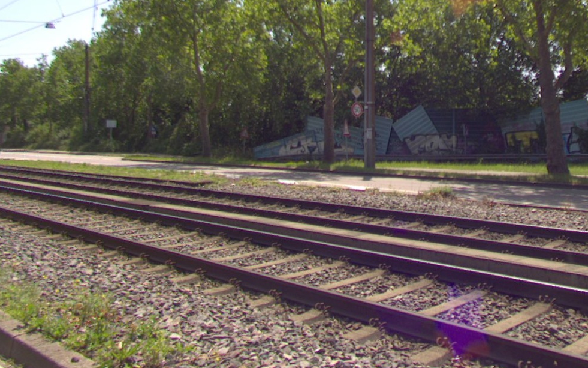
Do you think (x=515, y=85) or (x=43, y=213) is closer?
(x=43, y=213)

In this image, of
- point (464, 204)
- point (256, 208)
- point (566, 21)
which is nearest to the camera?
point (464, 204)

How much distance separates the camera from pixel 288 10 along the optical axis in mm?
27531

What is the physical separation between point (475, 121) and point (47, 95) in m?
56.0

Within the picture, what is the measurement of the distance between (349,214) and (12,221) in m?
6.07

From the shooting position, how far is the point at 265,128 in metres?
55.8

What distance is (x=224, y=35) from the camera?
3324cm

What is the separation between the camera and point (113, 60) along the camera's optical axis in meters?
68.1

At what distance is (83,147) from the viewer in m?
71.2

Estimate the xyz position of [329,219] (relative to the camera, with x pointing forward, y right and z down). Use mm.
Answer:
(11811, 727, 669)

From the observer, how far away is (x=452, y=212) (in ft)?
36.9

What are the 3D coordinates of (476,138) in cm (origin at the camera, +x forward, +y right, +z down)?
(4373, 1379, -325)

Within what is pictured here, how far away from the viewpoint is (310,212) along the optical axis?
12516 mm

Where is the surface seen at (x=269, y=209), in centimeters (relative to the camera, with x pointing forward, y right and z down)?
(1354, -50, 53)

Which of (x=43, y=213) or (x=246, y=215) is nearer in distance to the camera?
(x=246, y=215)

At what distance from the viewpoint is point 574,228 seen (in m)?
9.27

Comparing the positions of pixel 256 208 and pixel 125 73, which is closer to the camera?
pixel 256 208

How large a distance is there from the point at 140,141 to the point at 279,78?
104ft

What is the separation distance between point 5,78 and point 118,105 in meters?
20.5

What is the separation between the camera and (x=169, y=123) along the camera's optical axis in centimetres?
8031

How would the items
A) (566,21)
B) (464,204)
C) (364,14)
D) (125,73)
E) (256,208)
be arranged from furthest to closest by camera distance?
(125,73)
(364,14)
(566,21)
(256,208)
(464,204)

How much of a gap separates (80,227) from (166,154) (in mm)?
53878

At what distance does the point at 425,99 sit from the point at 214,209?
35.5m
